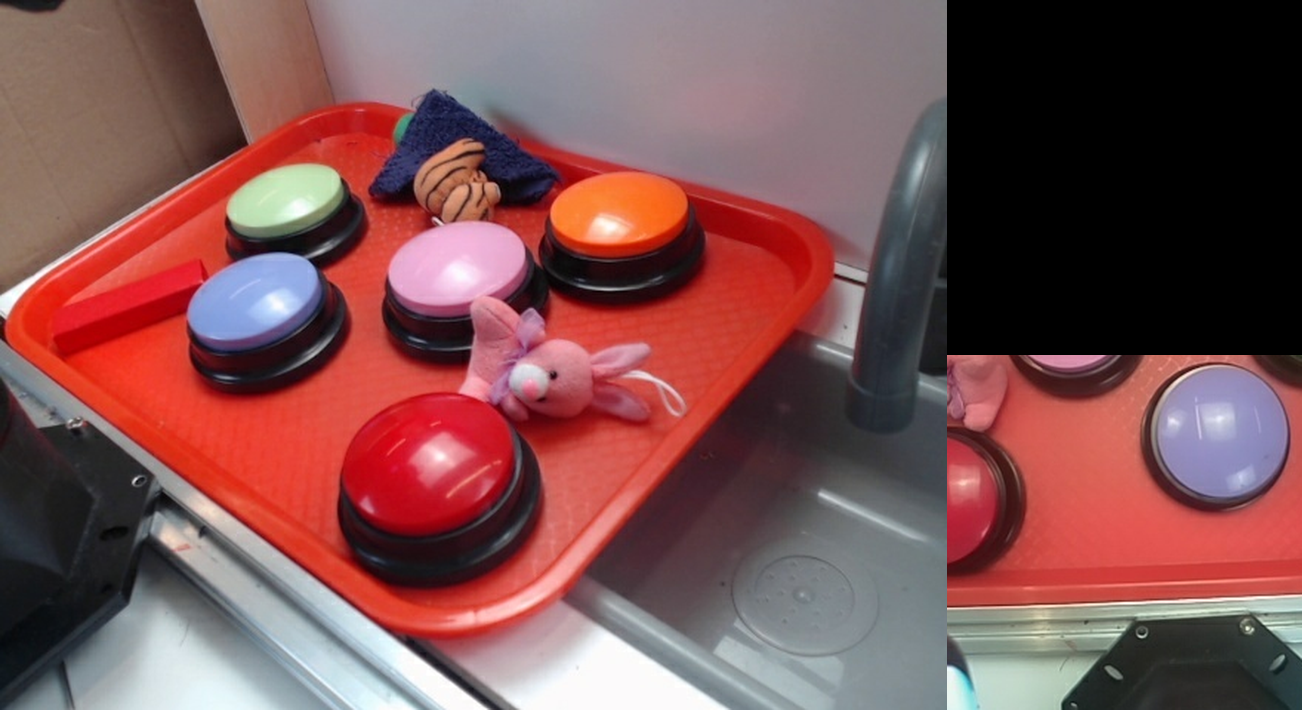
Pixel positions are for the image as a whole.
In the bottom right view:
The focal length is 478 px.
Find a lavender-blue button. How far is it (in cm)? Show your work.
Pixel: (1222, 433)
Edge pixels: (1143, 437), (1289, 437)
Apparent span = 1289 - 1143 = 146 px
Real span ~ 8.0 cm
Depth = focal length * real span / apparent span = 478 * 8.0 / 146 = 26.2 cm
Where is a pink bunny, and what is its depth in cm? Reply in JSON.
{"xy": [952, 381], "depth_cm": 25.9}
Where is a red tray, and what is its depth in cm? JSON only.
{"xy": [1095, 557], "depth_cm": 28.2}
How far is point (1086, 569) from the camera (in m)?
0.28
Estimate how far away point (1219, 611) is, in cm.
27.5
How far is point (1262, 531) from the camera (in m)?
0.28
